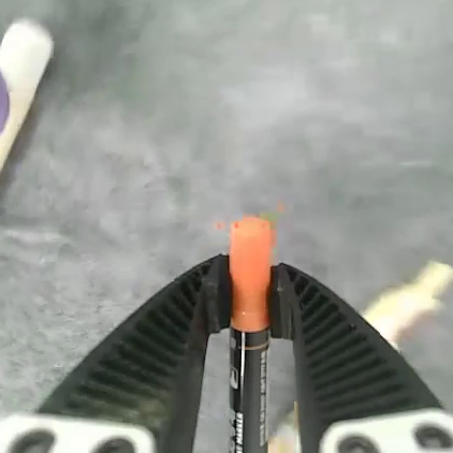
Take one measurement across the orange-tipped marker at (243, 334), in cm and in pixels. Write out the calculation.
Physical span ~ 1.0 cm
Edges: (230, 334), (268, 334)
Span in pixels = 268 - 230 = 38 px
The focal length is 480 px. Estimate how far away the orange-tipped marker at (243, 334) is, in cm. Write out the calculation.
Depth = focal length * physical span / span in pixels = 480 * 1.0 / 38 = 12.6 cm
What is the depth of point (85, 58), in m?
0.14
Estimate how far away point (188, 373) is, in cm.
9.4
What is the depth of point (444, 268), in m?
0.16
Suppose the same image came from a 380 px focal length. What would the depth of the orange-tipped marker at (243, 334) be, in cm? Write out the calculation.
Depth = focal length * physical span / span in pixels = 380 * 1.0 / 38 = 10.0 cm
